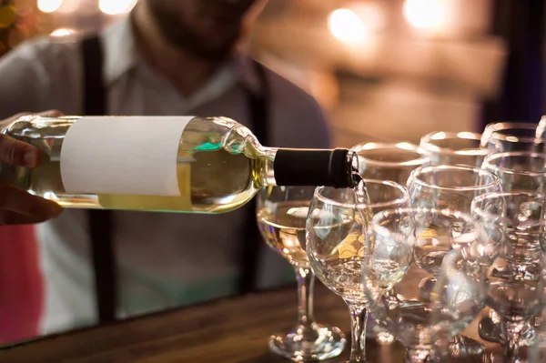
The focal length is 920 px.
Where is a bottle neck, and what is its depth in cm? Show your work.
Pixel: (308, 167)
Opposite edges: (259, 166), (358, 168)
Span in pixels = sqrt((358 - 259)^2 + (168 - 166)^2) = 99 px
True span: about 7.1 cm
Distance = focal length * true span / span in pixels = 920 * 7.1 / 99 = 66.0 cm
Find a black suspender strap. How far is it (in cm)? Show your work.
Pixel: (106, 216)
Opposite edges: (97, 39), (111, 320)
Span in pixels = sqrt((111 - 97)^2 + (320 - 39)^2) = 281 px
True span: about 36.6 cm
Distance = focal length * true span / span in pixels = 920 * 36.6 / 281 = 119.8 cm
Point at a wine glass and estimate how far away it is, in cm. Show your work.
Pixel: (393, 171)
Opposite edges: (379, 342), (389, 144)
Span in pixels = sqrt((389 - 379)^2 + (342 - 144)^2) = 198 px
True span: about 18.0 cm
Distance = focal length * true span / span in pixels = 920 * 18.0 / 198 = 83.6 cm
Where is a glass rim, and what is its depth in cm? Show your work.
Pixel: (412, 213)
Opposite edges: (371, 220), (469, 214)
Span in pixels = sqrt((469 - 371)^2 + (220 - 214)^2) = 98 px
True span: about 7.0 cm
Distance = focal length * true span / span in pixels = 920 * 7.0 / 98 = 65.7 cm
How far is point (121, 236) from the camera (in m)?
1.200
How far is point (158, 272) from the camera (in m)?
1.223
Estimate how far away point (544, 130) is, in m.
0.872
